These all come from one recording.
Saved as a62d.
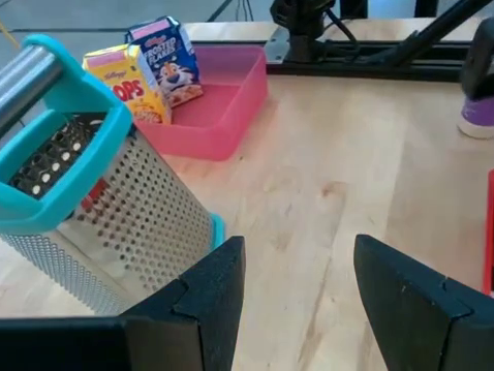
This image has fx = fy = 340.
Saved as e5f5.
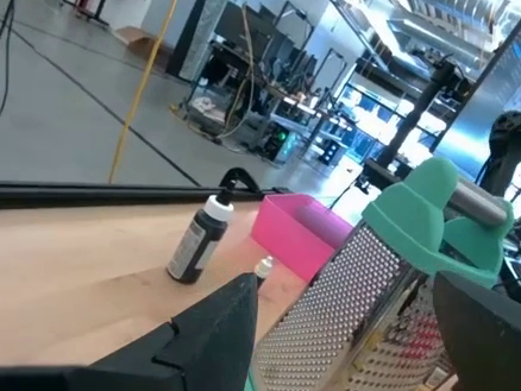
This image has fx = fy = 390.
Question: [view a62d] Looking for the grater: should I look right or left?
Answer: left

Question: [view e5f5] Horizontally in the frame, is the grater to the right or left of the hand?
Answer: right

